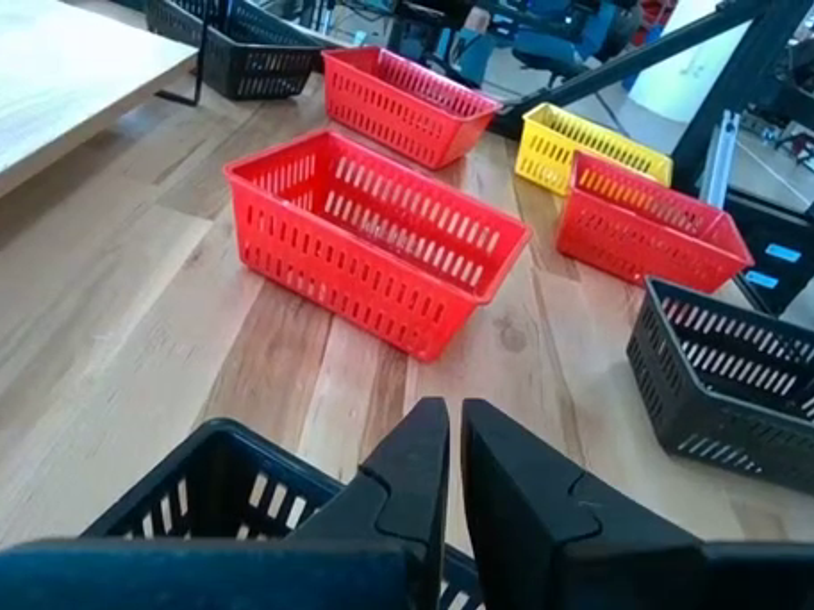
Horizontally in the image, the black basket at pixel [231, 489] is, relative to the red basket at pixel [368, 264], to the left.
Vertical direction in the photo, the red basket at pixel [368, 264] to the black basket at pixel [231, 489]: down.
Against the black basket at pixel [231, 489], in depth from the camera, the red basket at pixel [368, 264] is farther.
